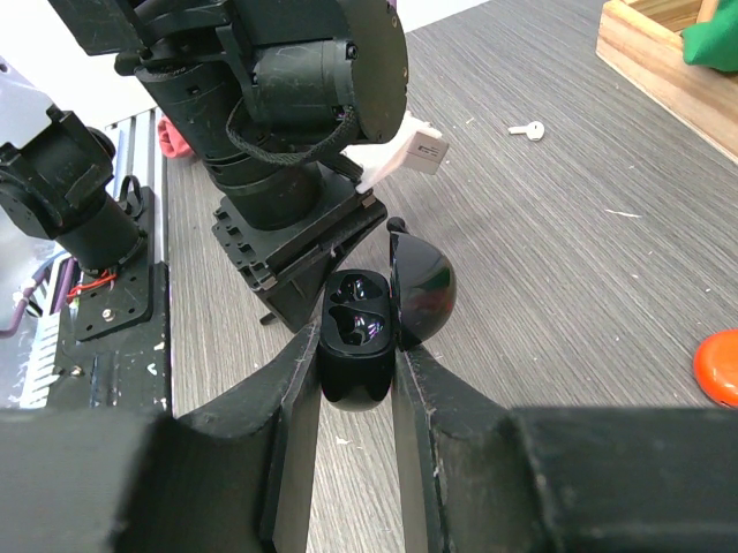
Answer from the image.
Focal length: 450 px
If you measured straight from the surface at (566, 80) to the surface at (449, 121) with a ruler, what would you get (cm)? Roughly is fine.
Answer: Approximately 13 cm.
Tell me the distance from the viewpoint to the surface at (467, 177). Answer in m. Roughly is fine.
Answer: Approximately 0.41 m.
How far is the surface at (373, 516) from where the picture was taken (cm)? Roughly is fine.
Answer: I'd say 26 cm.
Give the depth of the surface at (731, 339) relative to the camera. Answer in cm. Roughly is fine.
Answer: I'd estimate 25 cm.
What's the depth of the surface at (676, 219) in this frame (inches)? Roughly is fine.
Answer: 13 in or so.
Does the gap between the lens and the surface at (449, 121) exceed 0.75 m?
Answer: No.
